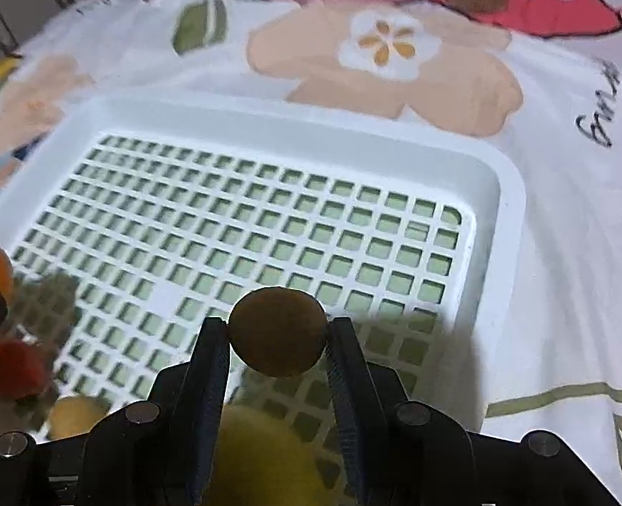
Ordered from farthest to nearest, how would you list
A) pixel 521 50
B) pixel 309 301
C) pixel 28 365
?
1. pixel 521 50
2. pixel 28 365
3. pixel 309 301

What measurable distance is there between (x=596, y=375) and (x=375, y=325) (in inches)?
4.31

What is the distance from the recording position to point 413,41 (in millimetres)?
301

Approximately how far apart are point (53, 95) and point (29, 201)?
0.512 feet

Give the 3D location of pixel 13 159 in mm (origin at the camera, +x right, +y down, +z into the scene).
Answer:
(-247, -74, 298)

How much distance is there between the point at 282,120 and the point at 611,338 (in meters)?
0.218

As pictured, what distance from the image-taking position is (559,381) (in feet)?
0.562

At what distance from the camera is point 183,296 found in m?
0.218

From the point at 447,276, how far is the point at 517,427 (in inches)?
3.17

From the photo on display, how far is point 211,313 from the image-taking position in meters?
0.211

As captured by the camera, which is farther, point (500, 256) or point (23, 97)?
point (23, 97)

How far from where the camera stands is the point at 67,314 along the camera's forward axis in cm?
22.0

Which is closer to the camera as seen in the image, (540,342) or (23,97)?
(540,342)

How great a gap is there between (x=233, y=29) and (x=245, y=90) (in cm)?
7.8

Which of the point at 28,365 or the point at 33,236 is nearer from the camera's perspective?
the point at 28,365

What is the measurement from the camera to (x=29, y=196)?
0.868 ft

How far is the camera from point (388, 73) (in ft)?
0.993

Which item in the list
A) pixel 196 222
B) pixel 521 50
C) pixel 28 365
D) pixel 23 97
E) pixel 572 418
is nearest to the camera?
pixel 572 418

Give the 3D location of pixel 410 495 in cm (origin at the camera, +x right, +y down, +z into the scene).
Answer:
(1.8, 4.4, 6.9)

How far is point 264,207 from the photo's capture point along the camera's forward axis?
0.242 metres

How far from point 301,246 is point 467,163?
0.321 ft

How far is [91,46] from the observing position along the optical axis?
0.393 meters

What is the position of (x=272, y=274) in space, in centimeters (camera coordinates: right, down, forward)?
(-1.9, 1.1, 22.0)
